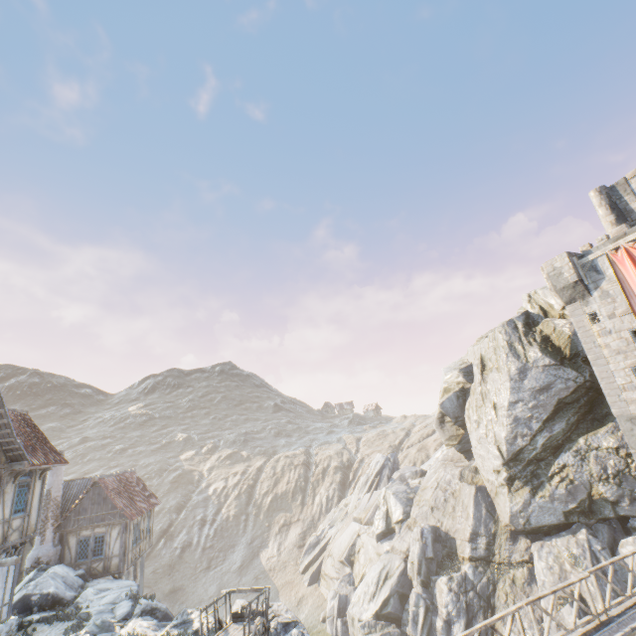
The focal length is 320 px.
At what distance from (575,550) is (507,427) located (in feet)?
23.2

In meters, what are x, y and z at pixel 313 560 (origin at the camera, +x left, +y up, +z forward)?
(0.52, -28.27, 37.00)

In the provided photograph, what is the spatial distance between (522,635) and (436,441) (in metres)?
47.5

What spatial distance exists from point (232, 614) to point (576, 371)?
22552mm

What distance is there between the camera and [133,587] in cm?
1745

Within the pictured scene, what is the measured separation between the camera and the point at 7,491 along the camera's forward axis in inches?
536

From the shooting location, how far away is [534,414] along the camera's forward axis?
21.2 meters

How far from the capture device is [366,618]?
79.0 feet

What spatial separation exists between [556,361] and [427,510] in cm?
1774

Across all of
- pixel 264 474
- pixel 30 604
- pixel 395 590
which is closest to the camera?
pixel 30 604

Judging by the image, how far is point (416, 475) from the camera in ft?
117

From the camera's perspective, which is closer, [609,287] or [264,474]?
[609,287]

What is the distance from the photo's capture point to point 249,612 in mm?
10195

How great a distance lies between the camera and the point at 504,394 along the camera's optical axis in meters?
23.0

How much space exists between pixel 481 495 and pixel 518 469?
5.44 m

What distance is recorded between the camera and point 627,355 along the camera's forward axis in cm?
1667

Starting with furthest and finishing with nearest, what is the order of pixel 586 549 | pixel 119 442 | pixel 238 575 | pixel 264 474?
1. pixel 119 442
2. pixel 264 474
3. pixel 238 575
4. pixel 586 549

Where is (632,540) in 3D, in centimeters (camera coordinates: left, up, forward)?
(-1706, -1205, 1725)

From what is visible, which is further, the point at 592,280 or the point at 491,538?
the point at 491,538

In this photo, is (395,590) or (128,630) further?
(395,590)

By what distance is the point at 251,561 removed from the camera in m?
39.6

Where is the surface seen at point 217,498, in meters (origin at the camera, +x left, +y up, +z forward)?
(16.67, -29.81, 52.56)

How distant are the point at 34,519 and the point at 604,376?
29.9 m
